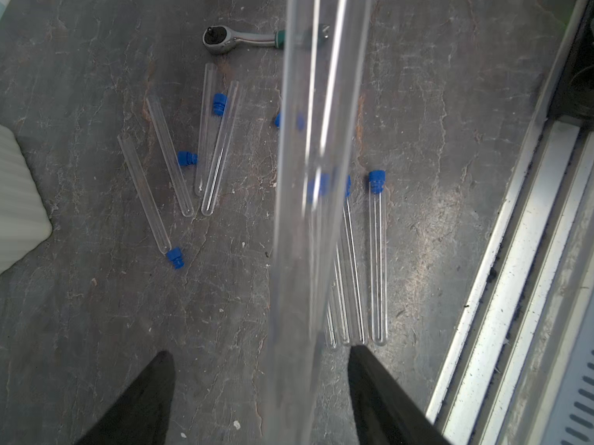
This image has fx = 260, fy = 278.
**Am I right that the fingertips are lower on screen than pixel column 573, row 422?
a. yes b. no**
b

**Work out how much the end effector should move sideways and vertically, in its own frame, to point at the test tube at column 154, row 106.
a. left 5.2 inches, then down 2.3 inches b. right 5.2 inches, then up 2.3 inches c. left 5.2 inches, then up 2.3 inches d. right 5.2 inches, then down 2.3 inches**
c

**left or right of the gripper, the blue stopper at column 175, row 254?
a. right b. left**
b

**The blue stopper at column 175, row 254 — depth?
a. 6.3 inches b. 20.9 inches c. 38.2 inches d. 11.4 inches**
d

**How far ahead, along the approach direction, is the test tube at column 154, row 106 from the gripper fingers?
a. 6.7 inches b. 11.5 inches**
b

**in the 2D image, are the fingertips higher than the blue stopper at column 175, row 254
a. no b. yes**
a

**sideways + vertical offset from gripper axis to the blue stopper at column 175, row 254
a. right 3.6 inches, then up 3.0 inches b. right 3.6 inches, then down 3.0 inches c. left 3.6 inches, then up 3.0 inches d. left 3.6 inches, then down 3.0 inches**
d

